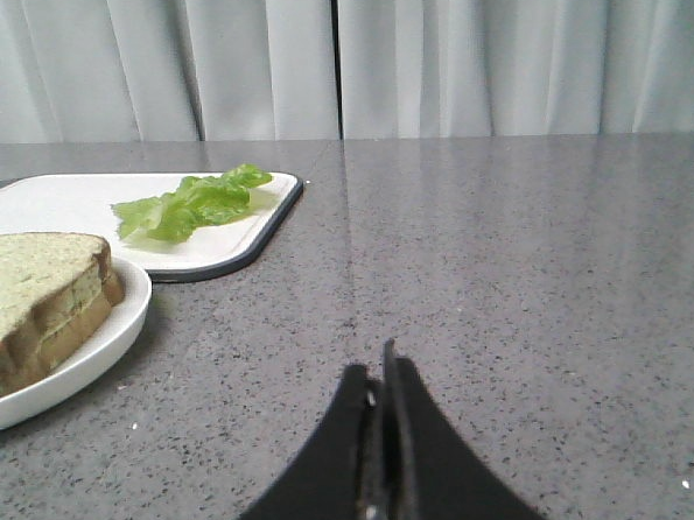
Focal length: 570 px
> Should someone behind the camera, looking the same way, grab the plate at pixel (110, 343) with their left or right hand to avoid reaching across their body?
Left.
> Which side of centre, right or left, is the only one the plate at pixel (110, 343) is absent from?
Right.
